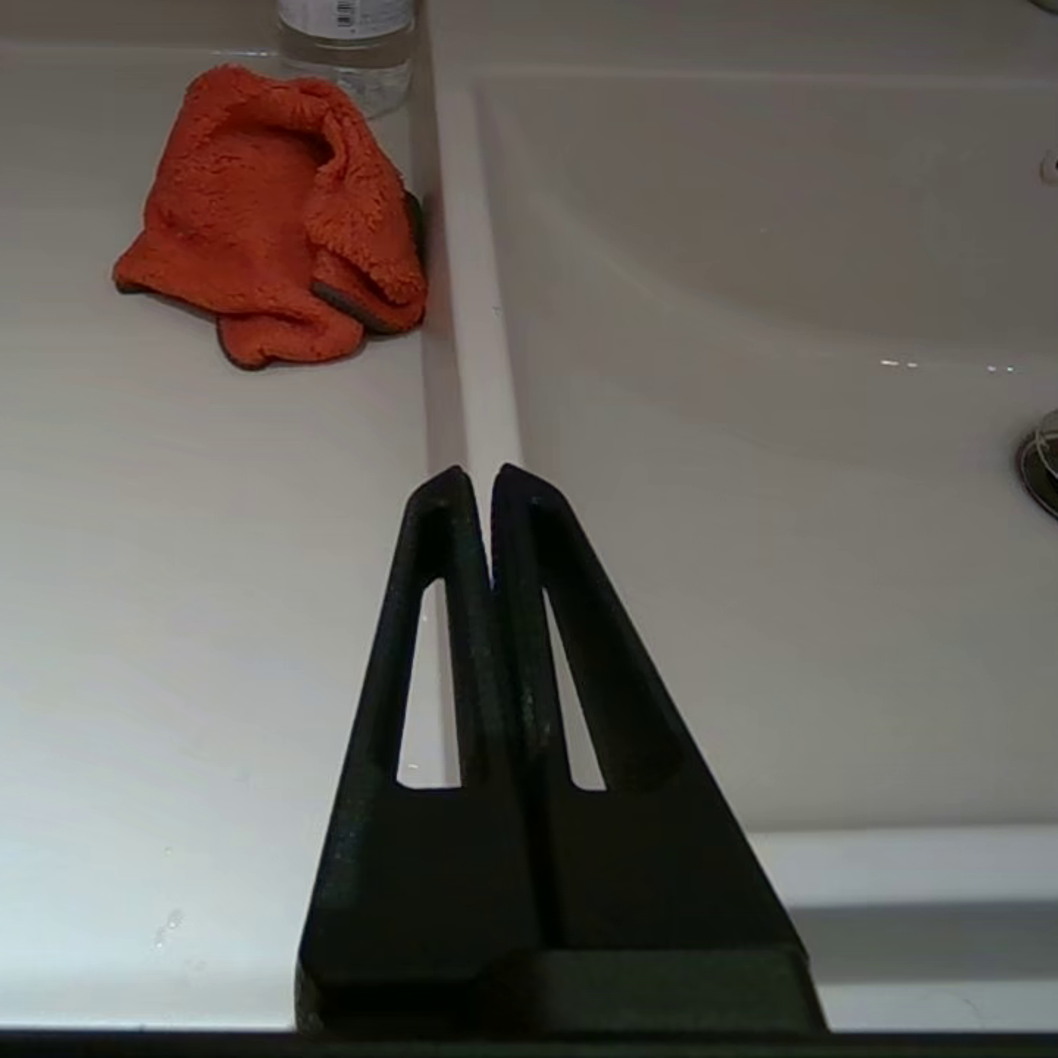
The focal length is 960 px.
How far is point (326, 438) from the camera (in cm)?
34.3
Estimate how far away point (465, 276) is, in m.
0.317
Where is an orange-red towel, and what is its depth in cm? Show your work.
Position in the image: (275, 240)
Opposite edges: (237, 365), (348, 98)
Size in pixels = sqrt((348 - 237)^2 + (365 - 98)^2) = 289 px
True size ≈ 10.6 cm
Depth = focal length * true size / size in pixels = 960 * 10.6 / 289 = 35.2 cm
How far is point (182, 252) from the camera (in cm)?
37.2
